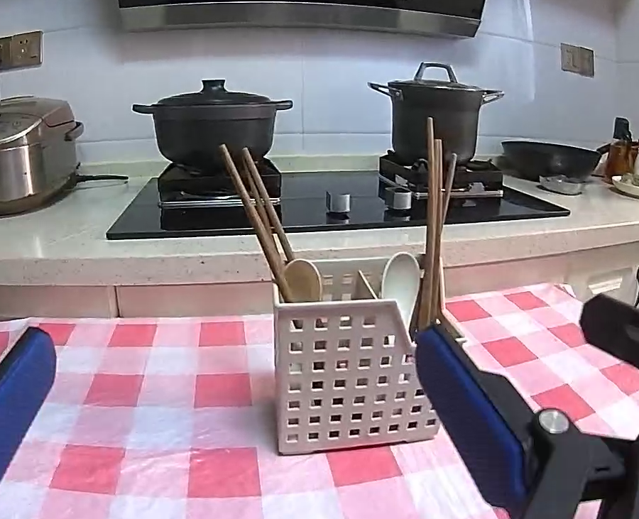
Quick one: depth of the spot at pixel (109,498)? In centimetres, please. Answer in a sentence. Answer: The z-distance from the camera to the spot at pixel (109,498) is 27.3 centimetres.
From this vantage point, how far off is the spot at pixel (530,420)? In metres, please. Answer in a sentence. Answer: Measured from the camera, the spot at pixel (530,420) is 0.080 metres away.
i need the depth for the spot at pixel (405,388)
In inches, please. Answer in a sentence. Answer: Measured from the camera, the spot at pixel (405,388) is 13.1 inches away.
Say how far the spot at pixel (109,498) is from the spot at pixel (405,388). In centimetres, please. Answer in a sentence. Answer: distance from the spot at pixel (109,498) to the spot at pixel (405,388) is roughly 24.3 centimetres
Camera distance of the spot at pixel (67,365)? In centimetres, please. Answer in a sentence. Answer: Relative to the camera, the spot at pixel (67,365) sits at a depth of 42.7 centimetres.
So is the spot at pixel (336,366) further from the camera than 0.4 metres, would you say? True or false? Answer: False.
